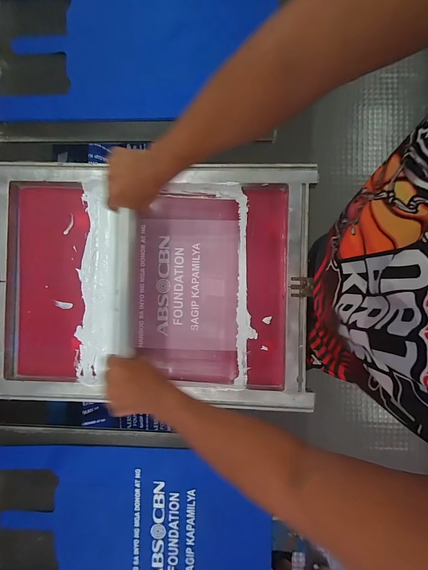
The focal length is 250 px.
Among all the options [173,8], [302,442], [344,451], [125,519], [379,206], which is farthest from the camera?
[344,451]

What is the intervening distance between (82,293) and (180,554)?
1.910ft

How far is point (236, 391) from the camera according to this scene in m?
0.483

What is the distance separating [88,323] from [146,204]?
28.0 centimetres

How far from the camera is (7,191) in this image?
0.502 m

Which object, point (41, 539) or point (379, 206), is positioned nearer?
point (379, 206)

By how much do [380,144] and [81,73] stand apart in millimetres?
1438

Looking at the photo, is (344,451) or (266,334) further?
(344,451)

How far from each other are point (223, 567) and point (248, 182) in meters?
0.798

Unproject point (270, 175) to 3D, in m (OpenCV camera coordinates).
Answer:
(0.109, -0.215, 0.516)

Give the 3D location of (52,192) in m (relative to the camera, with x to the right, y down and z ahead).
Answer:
(-0.337, -0.192, 0.524)

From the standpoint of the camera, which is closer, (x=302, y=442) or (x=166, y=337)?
(x=302, y=442)

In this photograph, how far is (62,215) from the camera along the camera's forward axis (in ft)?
1.718

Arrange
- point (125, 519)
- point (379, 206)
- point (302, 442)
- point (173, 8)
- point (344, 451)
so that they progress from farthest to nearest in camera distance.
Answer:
point (344, 451) > point (173, 8) > point (125, 519) > point (302, 442) > point (379, 206)

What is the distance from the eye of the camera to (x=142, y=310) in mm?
520

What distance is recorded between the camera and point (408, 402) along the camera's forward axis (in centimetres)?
19.2

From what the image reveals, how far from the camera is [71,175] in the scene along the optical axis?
20.04 inches

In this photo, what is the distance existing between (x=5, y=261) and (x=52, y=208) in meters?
0.142

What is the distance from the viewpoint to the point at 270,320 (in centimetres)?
51.4

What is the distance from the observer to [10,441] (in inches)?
19.52

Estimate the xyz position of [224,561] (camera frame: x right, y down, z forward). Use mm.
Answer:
(22, 590, 505)

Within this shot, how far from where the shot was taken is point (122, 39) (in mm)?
605

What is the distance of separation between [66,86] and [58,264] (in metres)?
0.395
